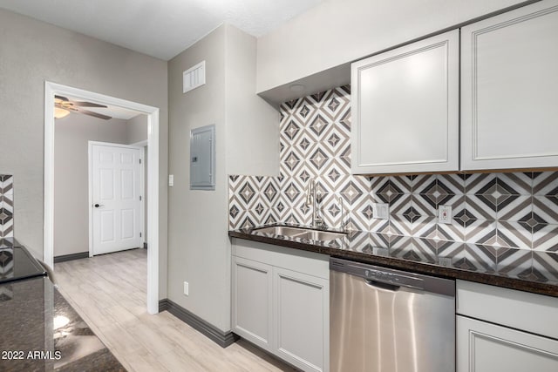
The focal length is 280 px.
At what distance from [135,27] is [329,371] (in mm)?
2969

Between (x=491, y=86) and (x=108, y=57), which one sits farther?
(x=108, y=57)

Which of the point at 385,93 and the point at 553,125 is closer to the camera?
the point at 553,125

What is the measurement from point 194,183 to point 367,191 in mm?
1544

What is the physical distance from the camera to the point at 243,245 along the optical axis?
2279 mm

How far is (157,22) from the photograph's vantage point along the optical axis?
7.66ft

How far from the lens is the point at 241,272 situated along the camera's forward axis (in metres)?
2.30

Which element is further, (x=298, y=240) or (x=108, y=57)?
(x=108, y=57)

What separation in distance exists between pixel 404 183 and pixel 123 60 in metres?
2.77

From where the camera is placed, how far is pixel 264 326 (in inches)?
82.4

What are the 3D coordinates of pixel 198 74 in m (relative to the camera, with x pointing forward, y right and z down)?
(2.64, -0.75, -1.04)

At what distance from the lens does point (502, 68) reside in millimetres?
1399

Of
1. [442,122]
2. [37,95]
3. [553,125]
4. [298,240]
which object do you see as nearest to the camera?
[553,125]

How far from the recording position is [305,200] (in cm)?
257

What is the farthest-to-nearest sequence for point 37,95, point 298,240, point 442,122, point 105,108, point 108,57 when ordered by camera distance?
point 105,108 > point 108,57 > point 37,95 > point 298,240 > point 442,122

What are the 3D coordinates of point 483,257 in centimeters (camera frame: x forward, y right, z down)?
(143, 103, 36)

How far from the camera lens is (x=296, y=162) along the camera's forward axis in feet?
8.71

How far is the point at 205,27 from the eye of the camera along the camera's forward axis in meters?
2.43

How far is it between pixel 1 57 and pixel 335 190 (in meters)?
2.71

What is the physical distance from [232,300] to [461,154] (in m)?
1.97

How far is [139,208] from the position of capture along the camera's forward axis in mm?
5863

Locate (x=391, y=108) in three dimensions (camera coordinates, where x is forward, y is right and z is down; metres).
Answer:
(1.75, 0.69, -0.48)

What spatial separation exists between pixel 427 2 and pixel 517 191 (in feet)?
3.88
